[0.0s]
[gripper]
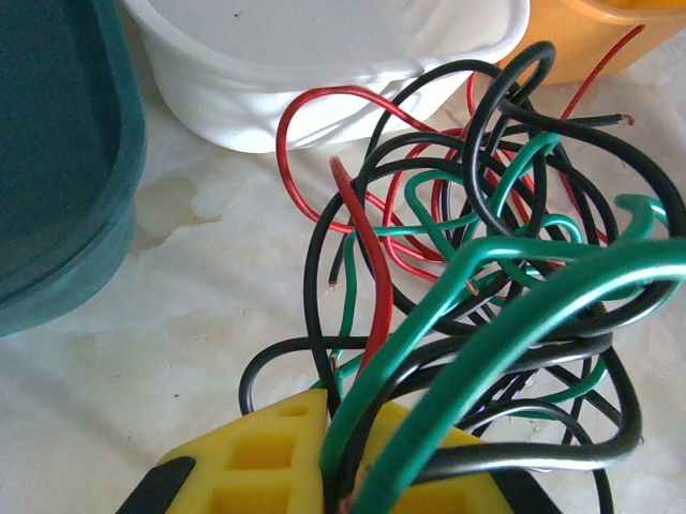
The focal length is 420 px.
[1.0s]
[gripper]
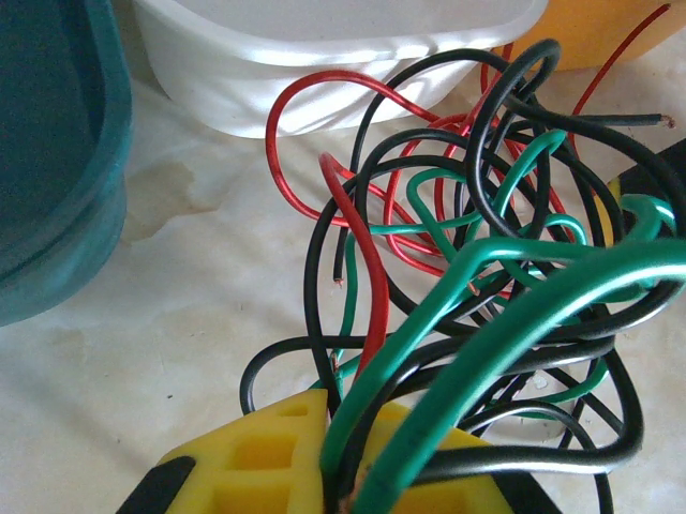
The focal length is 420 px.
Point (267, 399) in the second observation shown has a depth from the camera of 149 mm.
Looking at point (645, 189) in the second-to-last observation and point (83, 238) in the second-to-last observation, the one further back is point (645, 189) in the second-to-last observation.
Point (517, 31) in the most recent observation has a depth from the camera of 152 mm.
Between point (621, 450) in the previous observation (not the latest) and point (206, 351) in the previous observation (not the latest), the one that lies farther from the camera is point (206, 351) in the previous observation (not the latest).
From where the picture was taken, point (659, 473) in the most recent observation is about 184 mm away.
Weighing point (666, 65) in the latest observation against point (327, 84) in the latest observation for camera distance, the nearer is point (327, 84) in the latest observation.
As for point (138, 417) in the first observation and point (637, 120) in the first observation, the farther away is point (637, 120) in the first observation.
